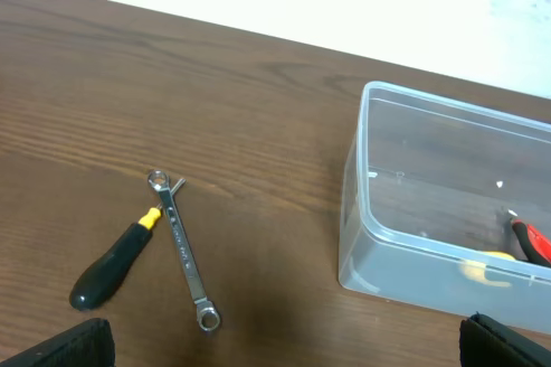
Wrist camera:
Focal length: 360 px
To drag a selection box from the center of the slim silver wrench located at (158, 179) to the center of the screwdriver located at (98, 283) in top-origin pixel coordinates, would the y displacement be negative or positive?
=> Positive.
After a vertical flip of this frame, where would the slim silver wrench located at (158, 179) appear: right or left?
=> Left.
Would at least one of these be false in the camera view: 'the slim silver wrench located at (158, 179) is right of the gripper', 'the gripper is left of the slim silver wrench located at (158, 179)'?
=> Yes.
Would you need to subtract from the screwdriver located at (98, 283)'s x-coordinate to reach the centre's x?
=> No.
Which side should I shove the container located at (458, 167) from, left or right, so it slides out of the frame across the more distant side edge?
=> Right.
